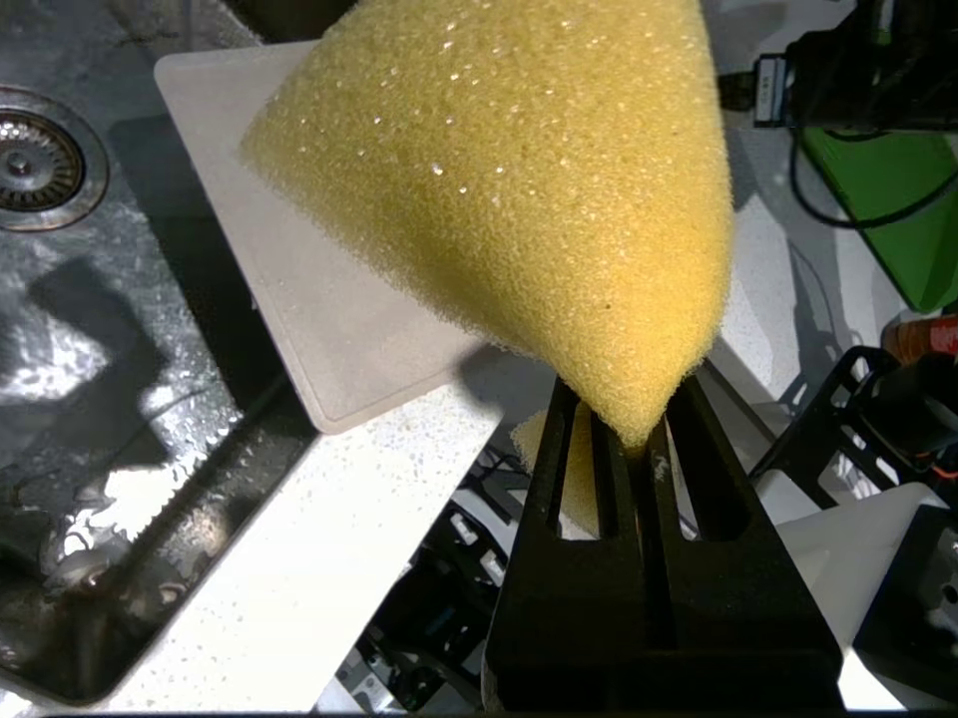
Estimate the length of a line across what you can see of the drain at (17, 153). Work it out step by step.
Physical span ≈ 11.5 cm
Edges: (17, 90), (17, 229)
Span in the image = 229 - 90 = 139 px
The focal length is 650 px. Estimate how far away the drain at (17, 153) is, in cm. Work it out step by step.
Depth = focal length · physical span / span in the image = 650 · 11.5 / 139 = 53.8 cm
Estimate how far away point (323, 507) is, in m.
0.411
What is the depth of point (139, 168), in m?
0.561
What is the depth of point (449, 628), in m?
1.094
